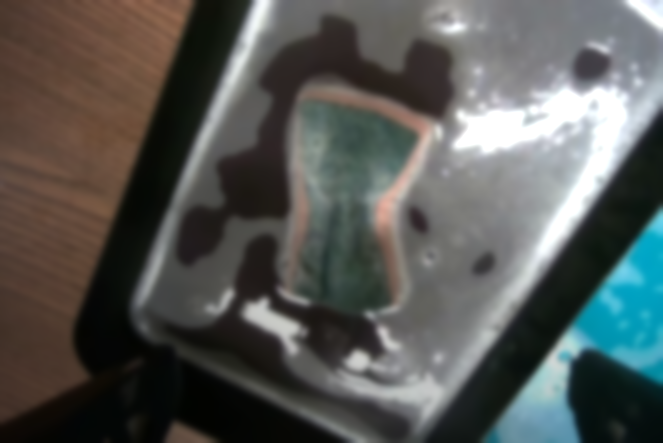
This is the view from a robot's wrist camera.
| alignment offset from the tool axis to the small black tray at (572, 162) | Right 0.089 metres / up 0.018 metres. |
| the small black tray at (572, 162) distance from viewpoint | 0.180 metres. |
